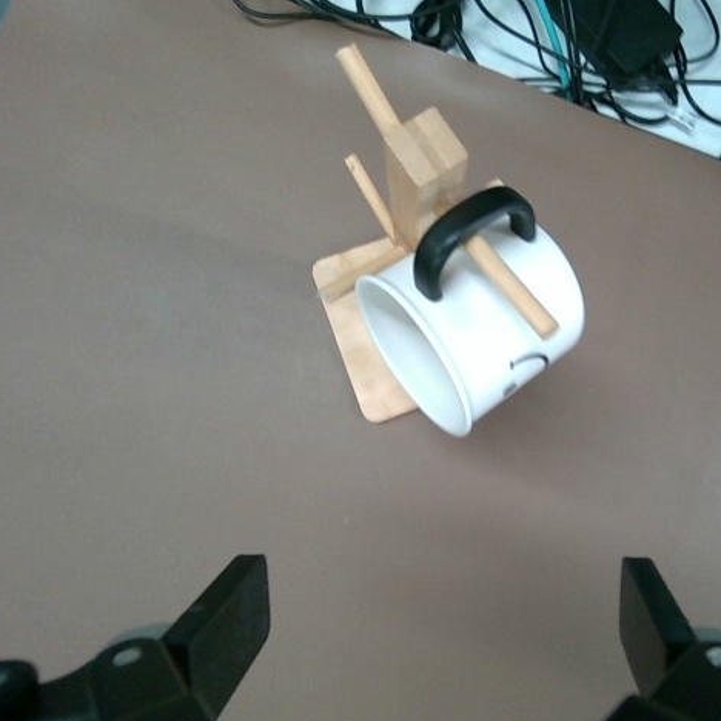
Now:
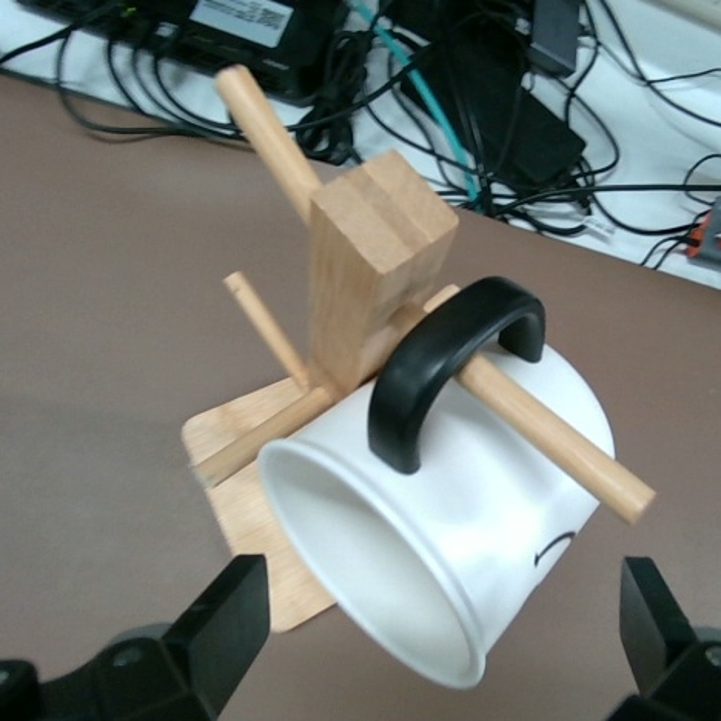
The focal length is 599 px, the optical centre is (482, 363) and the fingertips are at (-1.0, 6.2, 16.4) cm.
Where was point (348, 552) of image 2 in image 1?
[405, 349]
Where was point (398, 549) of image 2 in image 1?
[429, 348]
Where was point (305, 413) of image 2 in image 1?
[388, 261]
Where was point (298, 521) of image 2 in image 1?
[379, 332]
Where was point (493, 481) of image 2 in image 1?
[486, 312]
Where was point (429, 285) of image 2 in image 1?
[457, 189]
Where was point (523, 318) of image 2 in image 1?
[516, 213]
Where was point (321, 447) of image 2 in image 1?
[388, 282]
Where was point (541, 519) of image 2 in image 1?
[518, 341]
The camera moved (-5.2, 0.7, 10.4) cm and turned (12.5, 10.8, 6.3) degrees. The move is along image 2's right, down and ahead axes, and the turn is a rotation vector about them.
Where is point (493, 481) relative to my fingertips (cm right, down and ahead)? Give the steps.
Same point in image 1: (486, 312)
Lens distortion: small
Without the rotation = (486, 312) rotated by (-12.5, -10.8, -6.3) degrees = (373, 450)
Disparity in x = 373 − 493 = -120 px
Pixels from centre = 373 − 482 = -109 px
Depth = (focal length × move right − pixels from centre × move ahead) ÷ disparity = (599 × (-5.2) − (-109) × 10.4) ÷ (-120) = (-3114.8 − (-1133.6)) ÷ (-120) = -1981.2 ÷ (-120) = 16.5 cm
Right of the camera = (x − centre x) × depth ÷ focal length = (493 − 482) × 16.5 ÷ 599 = 0.3 cm
Down from the camera = (y − centre y) × depth ÷ focal length = (481 − 363) × 16.5 ÷ 599 = 3.3 cm
Offset = (right, down, depth) − fingertips = (0.3, 3.3, 16.5) − (-1.0, 6.2, 16.4) = (1.3, -2.9, 0.1) cm
Between the fingers? no
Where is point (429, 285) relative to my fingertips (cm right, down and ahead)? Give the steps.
Same point in image 1: (457, 189)
Lens distortion: small
Without the rotation = (457, 189) rotated by (-12.5, -10.8, -6.3) degrees = (333, 331)
Disparity in x = 333 − 429 = -96 px
Pixels from centre = 333 − 482 = -149 px
Depth = (focal length × move right − pixels from centre × move ahead) ÷ disparity = (599 × (-5.2) − (-149) × 10.4) ÷ (-96) = (-3114.8 − (-1549.6)) ÷ (-96) = -1565.2 ÷ (-96) = 16.3 cm
Right of the camera = (x − centre x) × depth ÷ focal length = (429 − 482) × 16.3 ÷ 599 = -1.4 cm
Down from the camera = (y − centre y) × depth ÷ focal length = (285 − 363) × 16.3 ÷ 599 = -2.1 cm
Offset = (right, down, depth) − fingertips = (-1.4, -2.1, 16.3) − (-1.0, 6.2, 16.4) = (-0.4, -8.3, -0.1) cm
Between the fingers? no
